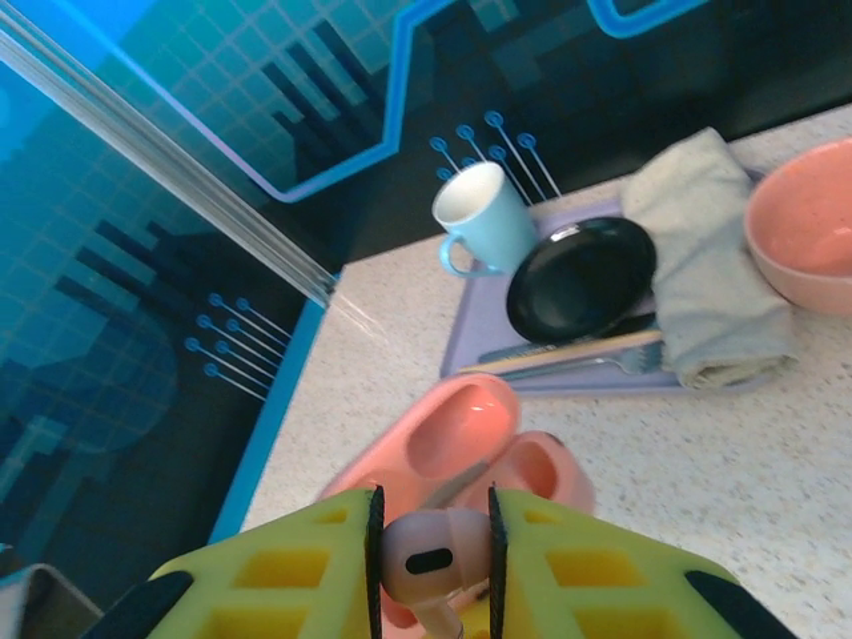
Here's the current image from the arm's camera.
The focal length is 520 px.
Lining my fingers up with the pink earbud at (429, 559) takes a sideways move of 0.001m to the left.
